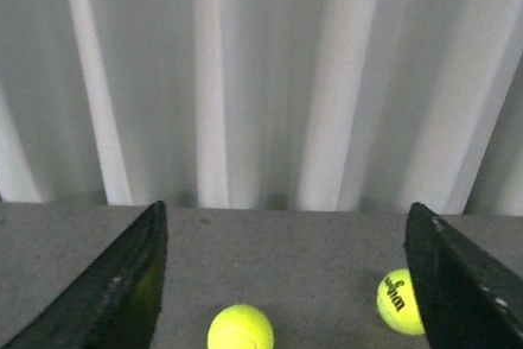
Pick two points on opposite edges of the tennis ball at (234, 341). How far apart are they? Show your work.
Actual size ≈ 6.4 cm
Edges: (208, 341), (273, 341)
Apparent size = 273 − 208 = 65 px
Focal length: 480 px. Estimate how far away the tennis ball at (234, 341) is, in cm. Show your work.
Distance = focal length × actual size / apparent size = 480 × 6.4 / 65 = 47.3 cm
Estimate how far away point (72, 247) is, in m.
0.623
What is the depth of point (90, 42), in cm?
54.1
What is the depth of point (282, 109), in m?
0.621
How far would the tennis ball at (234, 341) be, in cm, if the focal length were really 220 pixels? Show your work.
Distance = focal length × actual size / apparent size = 220 × 6.4 / 65 = 21.7 cm
